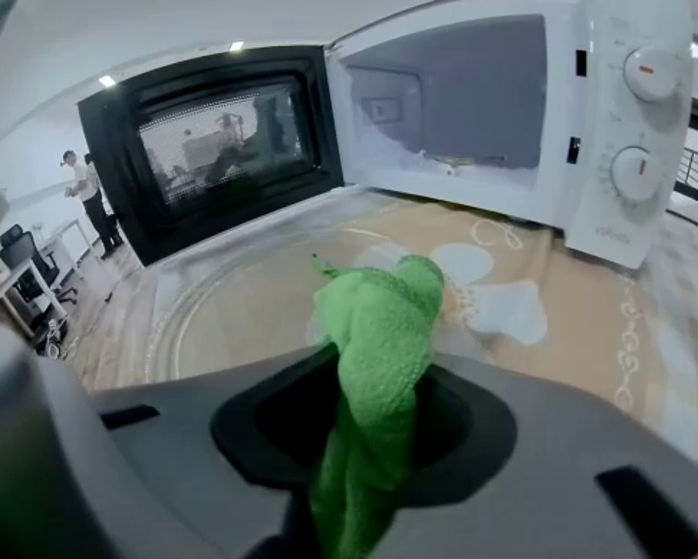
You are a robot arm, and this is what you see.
- the cloth at pixel (379, 338) distance from lens (mm): 89
- Euclidean the plate at pixel (214, 296)–the cloth at pixel (379, 338) (mm): 180
- point (279, 282) depth estimate (mm): 203
- point (504, 196) distance to camera (mm): 194
